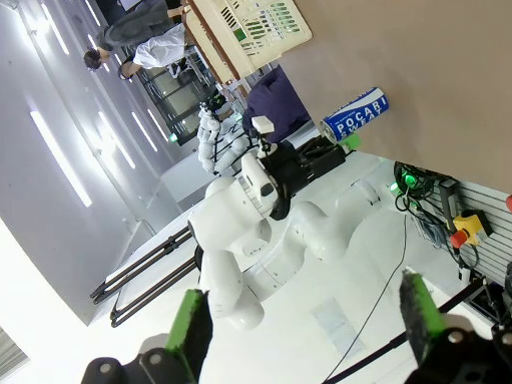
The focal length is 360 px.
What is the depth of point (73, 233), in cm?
250.2
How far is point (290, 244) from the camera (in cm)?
99.7
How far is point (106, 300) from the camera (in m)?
1.78
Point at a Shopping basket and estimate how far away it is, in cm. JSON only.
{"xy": [247, 6], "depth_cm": 72.1}
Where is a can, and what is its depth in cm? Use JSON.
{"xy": [357, 114], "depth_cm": 66.1}
